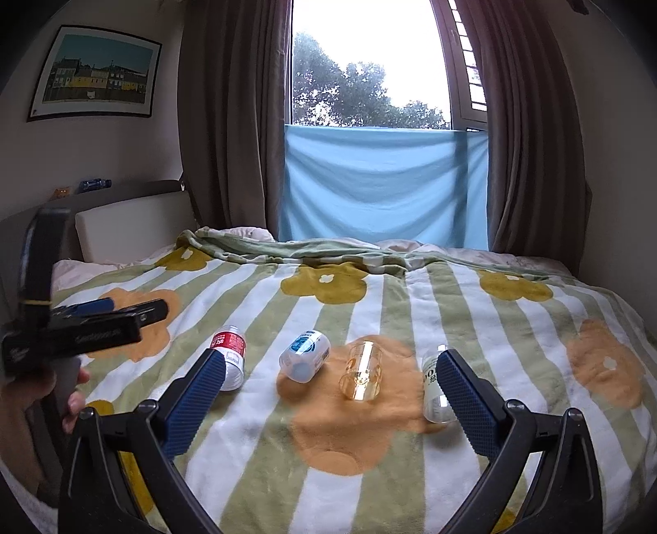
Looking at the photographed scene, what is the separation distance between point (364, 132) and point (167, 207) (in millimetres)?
1031

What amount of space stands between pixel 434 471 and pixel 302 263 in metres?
0.722

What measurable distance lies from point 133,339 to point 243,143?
3.685 feet

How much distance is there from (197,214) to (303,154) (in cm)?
64.5

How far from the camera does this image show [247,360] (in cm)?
43.0

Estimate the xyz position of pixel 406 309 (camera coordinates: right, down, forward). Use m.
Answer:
(0.180, 0.066, 0.570)

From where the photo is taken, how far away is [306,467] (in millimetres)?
241

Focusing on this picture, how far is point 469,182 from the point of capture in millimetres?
1071

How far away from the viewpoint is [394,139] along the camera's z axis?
42.06 inches

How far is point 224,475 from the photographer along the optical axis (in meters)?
0.213

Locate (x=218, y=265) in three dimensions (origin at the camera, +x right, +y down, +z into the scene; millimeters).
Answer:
(-377, -53, 805)

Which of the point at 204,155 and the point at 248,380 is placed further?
the point at 204,155

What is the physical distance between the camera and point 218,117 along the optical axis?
98.2 cm

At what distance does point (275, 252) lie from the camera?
877 mm

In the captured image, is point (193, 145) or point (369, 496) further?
point (193, 145)

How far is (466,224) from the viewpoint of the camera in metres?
1.158

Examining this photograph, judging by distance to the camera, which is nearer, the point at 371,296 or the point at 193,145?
the point at 371,296

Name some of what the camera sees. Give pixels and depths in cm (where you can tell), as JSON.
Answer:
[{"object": "green-labelled clear bottle", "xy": [433, 390]}, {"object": "cup", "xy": [361, 372], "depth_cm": 35.3}, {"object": "striped blanket", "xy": [370, 473], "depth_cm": 22.8}, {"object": "blue-labelled bottle", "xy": [306, 356], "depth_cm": 36.9}, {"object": "red-labelled bottle", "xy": [230, 353], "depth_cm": 35.9}, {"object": "light blue sheet", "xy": [384, 185], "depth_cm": 116.0}]
